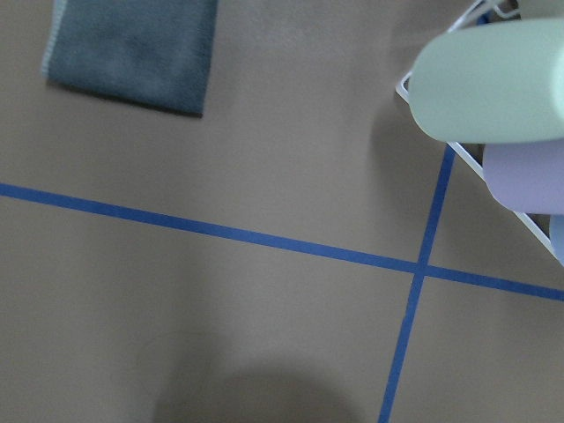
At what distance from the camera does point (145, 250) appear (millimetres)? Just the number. 344
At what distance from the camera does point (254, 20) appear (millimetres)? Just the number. 332
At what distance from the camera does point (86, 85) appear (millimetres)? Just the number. 317
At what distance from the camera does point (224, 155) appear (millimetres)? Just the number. 341
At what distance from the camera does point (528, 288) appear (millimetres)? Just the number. 376
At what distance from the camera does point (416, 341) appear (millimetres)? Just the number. 372
